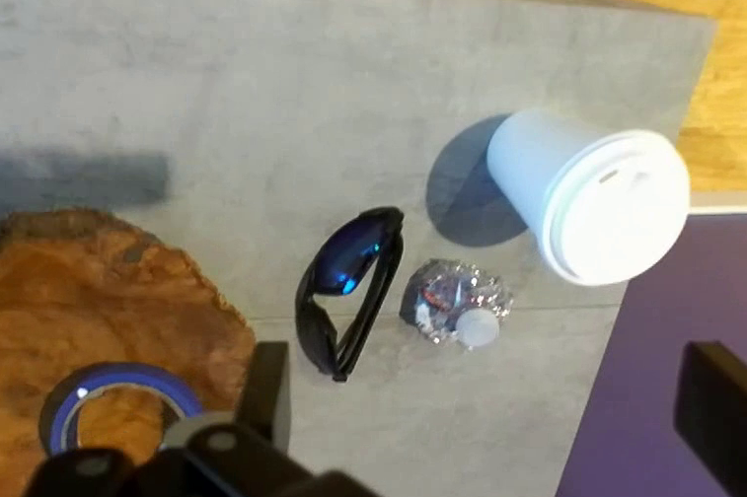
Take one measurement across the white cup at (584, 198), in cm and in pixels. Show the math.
Actual size ≈ 8.6 cm
Endpoints: (569, 282), (597, 129)
Size in the image = √((597 - 569)² + (282 - 129)²) = 156 px
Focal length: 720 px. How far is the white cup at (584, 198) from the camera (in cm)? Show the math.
Distance from the camera = focal length · actual size / size in the image = 720 · 8.6 / 156 = 39.7 cm
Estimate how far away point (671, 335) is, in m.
1.02
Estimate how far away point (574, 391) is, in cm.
61.5
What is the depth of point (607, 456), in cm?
77.1
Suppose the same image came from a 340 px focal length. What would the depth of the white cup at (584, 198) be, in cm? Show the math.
Distance from the camera = focal length · actual size / size in the image = 340 · 8.6 / 156 = 18.7 cm
